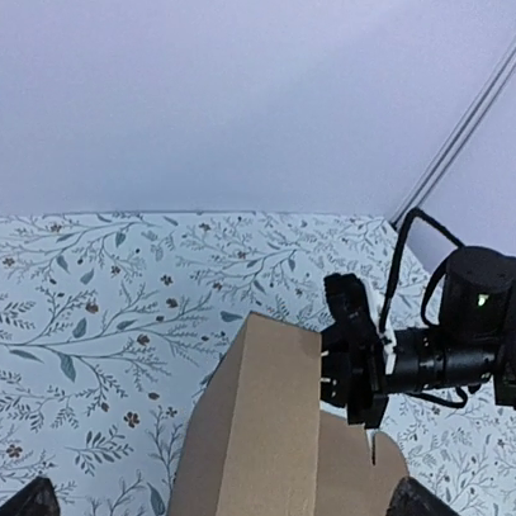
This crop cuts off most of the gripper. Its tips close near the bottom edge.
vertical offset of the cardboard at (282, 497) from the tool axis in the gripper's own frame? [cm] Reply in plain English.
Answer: For the arm to point straight at the cardboard at (282, 497), its up/down shift in the gripper's frame is 11.9 cm down.
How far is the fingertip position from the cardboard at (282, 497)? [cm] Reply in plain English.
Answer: From the fingertips, the distance to the cardboard at (282, 497) comes to 15.5 cm.
